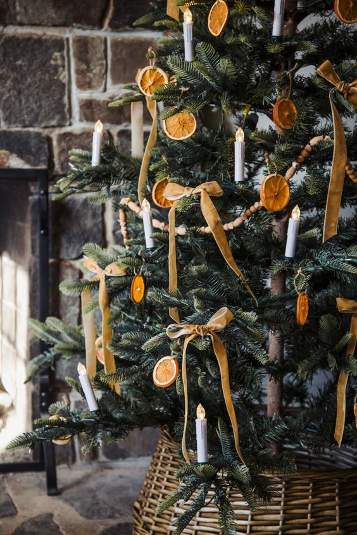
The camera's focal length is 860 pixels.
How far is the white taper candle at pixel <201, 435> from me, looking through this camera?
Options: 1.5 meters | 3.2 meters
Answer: 1.5 meters
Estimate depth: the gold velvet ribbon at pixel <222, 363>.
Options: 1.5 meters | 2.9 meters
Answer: 1.5 meters
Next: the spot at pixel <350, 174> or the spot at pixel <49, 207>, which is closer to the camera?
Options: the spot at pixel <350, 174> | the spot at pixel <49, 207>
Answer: the spot at pixel <350, 174>
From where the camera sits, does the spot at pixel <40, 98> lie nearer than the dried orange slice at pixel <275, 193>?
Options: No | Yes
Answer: No
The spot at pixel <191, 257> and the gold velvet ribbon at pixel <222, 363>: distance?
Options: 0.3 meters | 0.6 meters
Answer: 0.3 meters
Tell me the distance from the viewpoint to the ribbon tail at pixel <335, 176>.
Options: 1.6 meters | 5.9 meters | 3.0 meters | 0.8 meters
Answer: 1.6 meters
